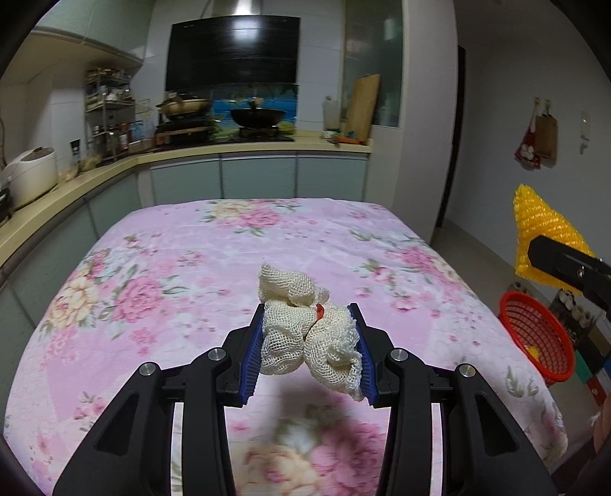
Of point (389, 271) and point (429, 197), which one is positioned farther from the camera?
point (429, 197)

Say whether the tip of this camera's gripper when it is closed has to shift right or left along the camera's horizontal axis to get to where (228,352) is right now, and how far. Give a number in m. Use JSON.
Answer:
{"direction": "left", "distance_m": 0.027}

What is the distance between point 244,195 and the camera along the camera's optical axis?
1.089m

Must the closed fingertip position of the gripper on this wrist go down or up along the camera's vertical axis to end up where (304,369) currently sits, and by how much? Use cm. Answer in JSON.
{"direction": "down", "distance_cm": 6.8}

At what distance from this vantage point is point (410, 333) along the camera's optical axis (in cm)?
22.5

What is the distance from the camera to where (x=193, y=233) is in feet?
1.245

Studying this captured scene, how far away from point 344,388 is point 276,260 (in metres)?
0.258

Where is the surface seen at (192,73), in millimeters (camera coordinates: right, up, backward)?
(-692, 1106, -1003)

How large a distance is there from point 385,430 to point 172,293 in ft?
0.887

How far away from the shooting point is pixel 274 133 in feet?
4.009

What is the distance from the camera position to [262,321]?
9.9 cm

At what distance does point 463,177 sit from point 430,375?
251.0 cm

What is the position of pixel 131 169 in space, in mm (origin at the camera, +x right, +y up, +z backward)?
(-804, 388, -816)

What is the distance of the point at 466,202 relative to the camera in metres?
1.918

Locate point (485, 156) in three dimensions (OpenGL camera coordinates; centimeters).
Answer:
(164.8, 88.7, -154.7)

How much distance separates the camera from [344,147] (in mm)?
1068

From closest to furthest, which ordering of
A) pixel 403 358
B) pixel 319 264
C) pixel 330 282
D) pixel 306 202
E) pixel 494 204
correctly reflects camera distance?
pixel 403 358 < pixel 330 282 < pixel 319 264 < pixel 306 202 < pixel 494 204

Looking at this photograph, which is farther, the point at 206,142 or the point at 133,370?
the point at 206,142

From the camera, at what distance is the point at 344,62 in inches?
47.89

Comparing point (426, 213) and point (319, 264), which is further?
point (426, 213)

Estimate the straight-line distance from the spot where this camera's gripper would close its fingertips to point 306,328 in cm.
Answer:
3.5

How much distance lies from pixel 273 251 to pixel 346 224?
0.543 feet

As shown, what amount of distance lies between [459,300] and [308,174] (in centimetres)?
97.6

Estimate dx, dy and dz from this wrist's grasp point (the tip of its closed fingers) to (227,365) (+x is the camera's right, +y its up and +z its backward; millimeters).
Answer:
(-27, -4, 59)

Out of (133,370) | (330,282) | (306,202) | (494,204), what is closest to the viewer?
(133,370)

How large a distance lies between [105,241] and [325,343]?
47.0 centimetres

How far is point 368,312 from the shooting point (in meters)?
0.254
